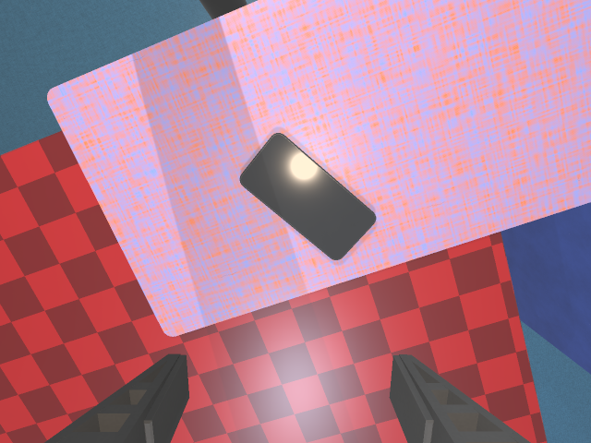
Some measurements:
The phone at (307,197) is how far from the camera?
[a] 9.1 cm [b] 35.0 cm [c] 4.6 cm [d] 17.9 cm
[b] 35.0 cm
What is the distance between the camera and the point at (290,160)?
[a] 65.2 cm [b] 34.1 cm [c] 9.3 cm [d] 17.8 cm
[b] 34.1 cm
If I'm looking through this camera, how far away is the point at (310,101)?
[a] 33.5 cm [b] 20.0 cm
[a] 33.5 cm
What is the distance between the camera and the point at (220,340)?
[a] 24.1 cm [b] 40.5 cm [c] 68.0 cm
[b] 40.5 cm
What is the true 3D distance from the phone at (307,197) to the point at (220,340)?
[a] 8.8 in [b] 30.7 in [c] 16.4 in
[a] 8.8 in
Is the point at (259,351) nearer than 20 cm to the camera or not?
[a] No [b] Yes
[a] No
